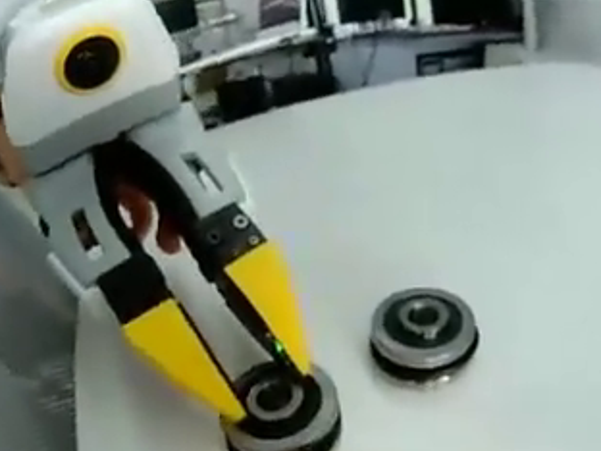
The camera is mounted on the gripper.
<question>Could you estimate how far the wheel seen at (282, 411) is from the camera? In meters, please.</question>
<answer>The camera is 0.121 meters from the wheel seen at (282, 411).</answer>
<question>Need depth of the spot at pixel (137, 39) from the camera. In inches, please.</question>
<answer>Estimated at 5.1 inches.</answer>
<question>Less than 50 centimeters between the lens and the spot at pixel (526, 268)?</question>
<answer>Yes</answer>
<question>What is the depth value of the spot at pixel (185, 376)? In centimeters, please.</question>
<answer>The spot at pixel (185, 376) sits about 12.3 centimeters away.</answer>
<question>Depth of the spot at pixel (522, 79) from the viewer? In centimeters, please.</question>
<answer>Maybe 65.2 centimeters.</answer>
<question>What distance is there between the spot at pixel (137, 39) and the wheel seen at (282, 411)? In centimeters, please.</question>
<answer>Approximately 13.8 centimeters.</answer>
